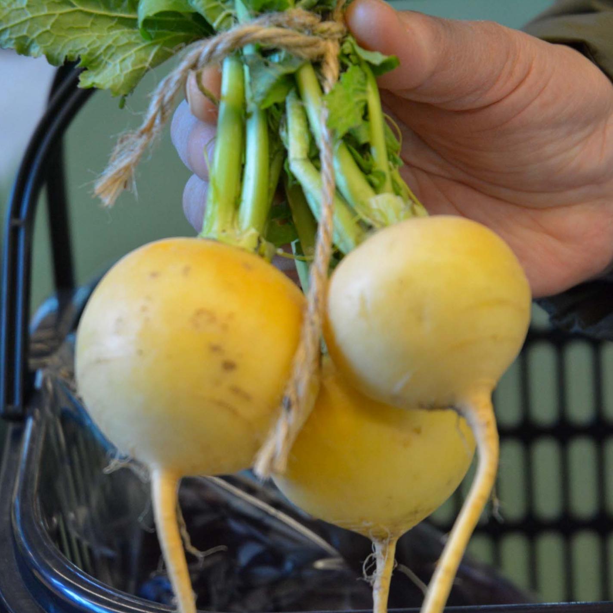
Camera-to-green leaf @ x=348, y=100 range? No need to be exact. 33cm
Given the turnip root @ x=375, y=472 and the basket handle @ x=23, y=230, return the one closer to the camera. the turnip root
Could you work out the distance between the green leaf @ x=348, y=100 and the basket handle @ x=23, y=230? No need to be exact. 18cm
